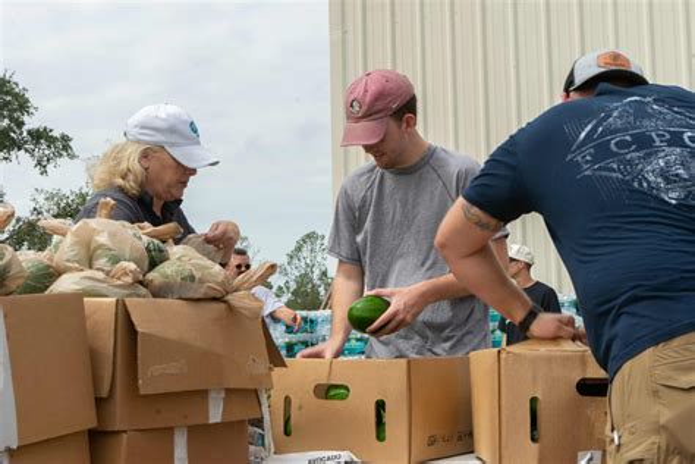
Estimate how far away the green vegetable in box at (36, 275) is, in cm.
241.2
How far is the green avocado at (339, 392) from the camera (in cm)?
292.4
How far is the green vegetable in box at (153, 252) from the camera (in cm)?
255.5
